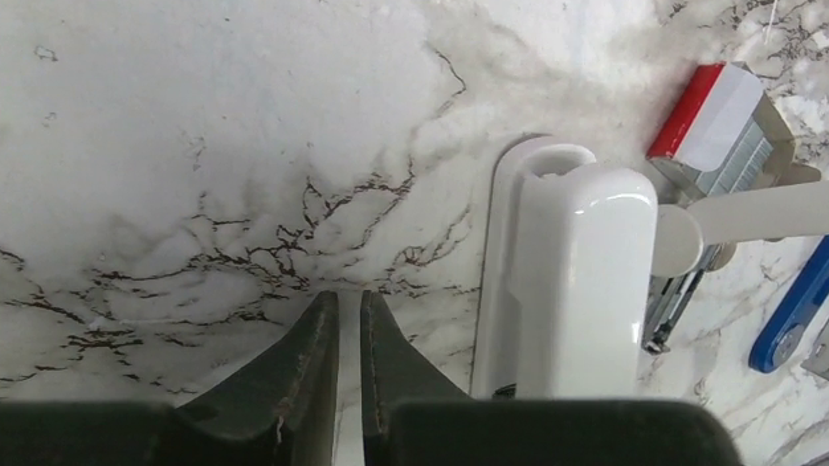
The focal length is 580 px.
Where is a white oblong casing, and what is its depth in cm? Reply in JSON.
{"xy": [584, 236], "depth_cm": 13.5}
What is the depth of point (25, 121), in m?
0.10
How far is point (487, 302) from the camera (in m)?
0.18
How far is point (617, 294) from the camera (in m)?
0.15
